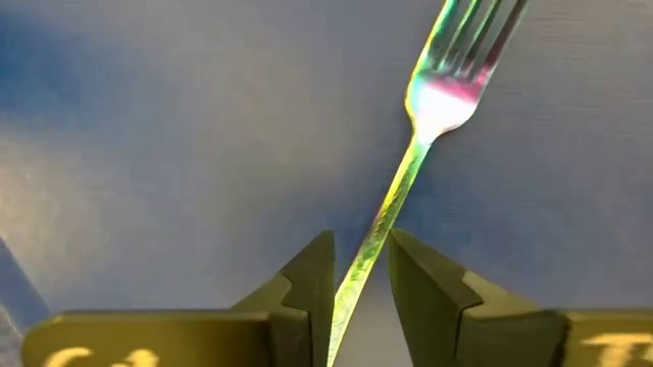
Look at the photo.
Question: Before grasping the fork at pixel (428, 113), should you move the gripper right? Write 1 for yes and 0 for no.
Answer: 1

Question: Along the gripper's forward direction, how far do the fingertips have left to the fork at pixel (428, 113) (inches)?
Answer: Around 0.9 inches to go.

